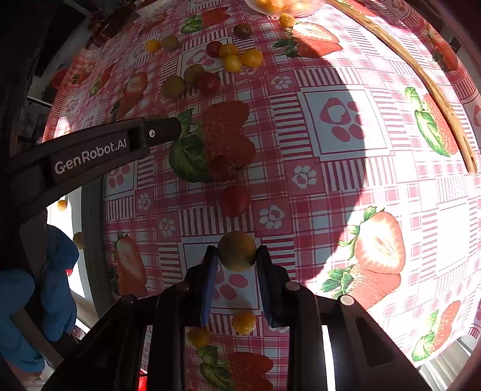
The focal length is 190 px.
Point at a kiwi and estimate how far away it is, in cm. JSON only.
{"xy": [236, 247], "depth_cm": 10.9}
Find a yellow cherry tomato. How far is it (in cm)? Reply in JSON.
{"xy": [252, 59], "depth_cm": 13.5}
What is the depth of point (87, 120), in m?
0.241
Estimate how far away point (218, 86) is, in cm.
15.2
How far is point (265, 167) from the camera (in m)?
0.142
